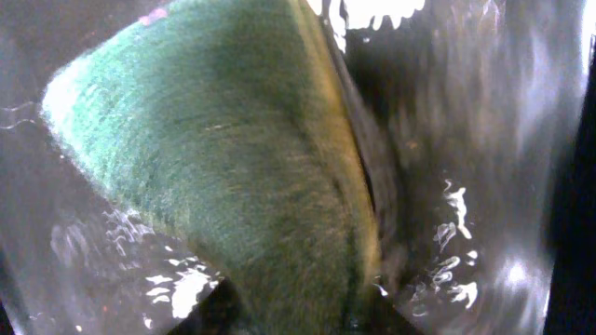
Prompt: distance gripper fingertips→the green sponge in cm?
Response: 5.8

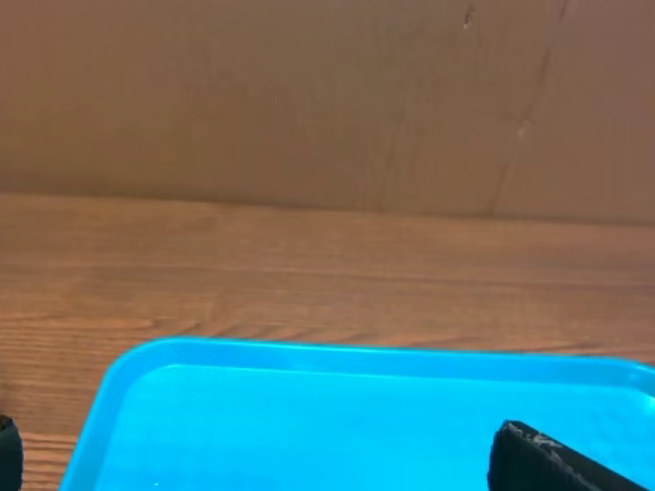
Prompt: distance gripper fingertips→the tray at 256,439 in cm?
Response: 21.4

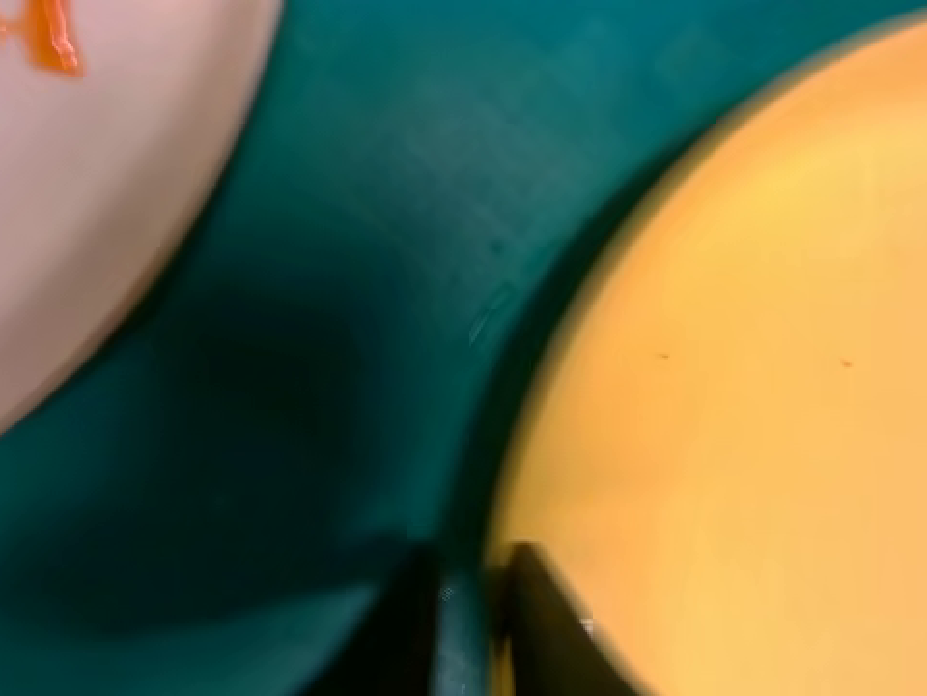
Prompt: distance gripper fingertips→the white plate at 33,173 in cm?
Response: 8.4

